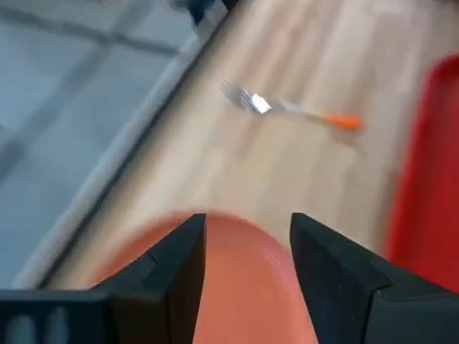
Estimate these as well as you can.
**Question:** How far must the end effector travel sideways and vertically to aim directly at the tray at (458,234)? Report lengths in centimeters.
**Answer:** right 24.7 cm, down 12.1 cm

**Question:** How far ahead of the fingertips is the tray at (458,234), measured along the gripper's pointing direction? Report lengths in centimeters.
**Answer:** 19.8 cm

